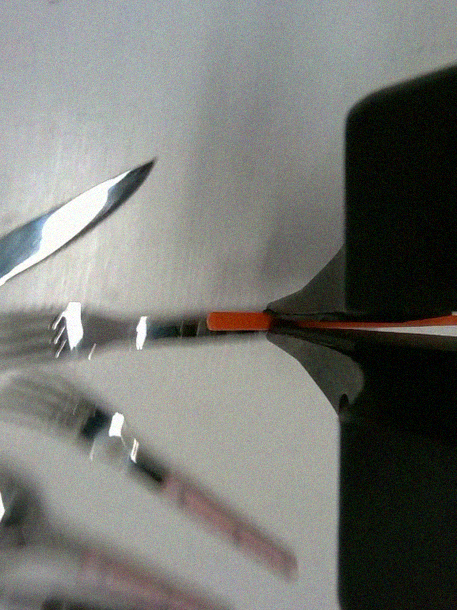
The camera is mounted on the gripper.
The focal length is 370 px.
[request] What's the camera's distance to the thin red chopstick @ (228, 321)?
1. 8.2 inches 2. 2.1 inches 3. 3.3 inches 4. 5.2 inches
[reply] 4
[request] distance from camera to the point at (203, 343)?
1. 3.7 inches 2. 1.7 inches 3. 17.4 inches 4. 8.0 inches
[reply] 4
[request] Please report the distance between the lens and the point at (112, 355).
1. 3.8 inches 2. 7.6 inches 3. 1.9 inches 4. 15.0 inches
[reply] 2
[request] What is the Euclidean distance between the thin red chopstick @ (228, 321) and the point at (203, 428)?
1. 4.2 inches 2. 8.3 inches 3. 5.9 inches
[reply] 1
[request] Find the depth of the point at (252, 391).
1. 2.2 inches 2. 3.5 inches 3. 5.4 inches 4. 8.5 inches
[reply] 4
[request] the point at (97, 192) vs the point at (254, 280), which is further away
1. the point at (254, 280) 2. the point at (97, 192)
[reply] 1
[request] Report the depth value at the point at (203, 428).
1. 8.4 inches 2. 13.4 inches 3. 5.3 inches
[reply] 1
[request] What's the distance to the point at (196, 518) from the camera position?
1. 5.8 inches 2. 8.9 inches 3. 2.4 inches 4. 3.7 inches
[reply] 2
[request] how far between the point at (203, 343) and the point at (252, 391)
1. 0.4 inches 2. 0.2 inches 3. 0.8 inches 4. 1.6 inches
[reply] 4
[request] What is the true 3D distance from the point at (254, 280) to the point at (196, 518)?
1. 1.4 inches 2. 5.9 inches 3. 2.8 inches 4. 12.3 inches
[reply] 2
